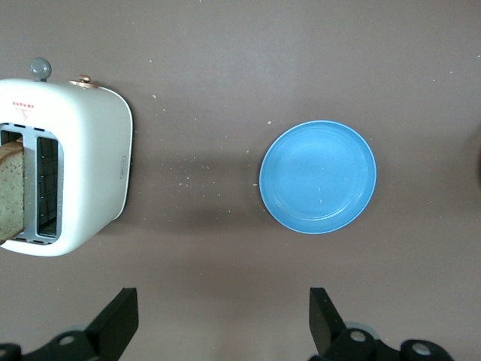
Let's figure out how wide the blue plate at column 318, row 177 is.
7.9 inches
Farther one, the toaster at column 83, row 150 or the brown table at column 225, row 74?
the brown table
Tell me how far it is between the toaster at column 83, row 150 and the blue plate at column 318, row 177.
14.3 inches
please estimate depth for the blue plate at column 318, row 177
20.1 inches
